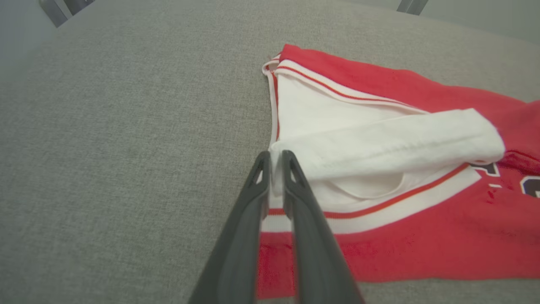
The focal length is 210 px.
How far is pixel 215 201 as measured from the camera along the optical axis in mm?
136

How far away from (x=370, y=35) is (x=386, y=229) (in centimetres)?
22.9

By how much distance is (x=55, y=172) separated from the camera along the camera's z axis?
0.14 meters

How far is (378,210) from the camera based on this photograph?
129 millimetres

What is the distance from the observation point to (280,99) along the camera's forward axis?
0.16 m

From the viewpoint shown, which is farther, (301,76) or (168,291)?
(301,76)

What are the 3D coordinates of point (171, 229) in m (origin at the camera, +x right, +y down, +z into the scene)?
(-0.061, 0.053, 0.126)

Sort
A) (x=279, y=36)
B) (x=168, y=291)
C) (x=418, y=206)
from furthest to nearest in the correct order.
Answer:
(x=279, y=36) → (x=418, y=206) → (x=168, y=291)

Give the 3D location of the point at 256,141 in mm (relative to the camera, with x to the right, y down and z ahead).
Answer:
(-10, -2, 157)

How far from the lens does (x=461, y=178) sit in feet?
0.45

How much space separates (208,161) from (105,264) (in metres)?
0.08

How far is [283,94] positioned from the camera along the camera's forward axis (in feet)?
0.52

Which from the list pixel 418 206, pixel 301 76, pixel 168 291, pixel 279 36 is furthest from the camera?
pixel 279 36

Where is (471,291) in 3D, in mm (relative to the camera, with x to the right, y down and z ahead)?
(127, 93, 121)

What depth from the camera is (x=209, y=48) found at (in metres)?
0.21

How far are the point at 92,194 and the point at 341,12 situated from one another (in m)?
0.35

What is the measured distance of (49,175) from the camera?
5.33 inches

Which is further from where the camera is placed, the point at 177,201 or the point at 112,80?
the point at 112,80

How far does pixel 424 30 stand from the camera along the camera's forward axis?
279mm

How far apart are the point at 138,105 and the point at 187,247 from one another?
4.74 inches

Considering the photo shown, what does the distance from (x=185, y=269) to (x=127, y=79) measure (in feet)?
0.56

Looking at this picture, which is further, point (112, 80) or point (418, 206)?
point (112, 80)

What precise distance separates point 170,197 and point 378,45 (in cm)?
26.3
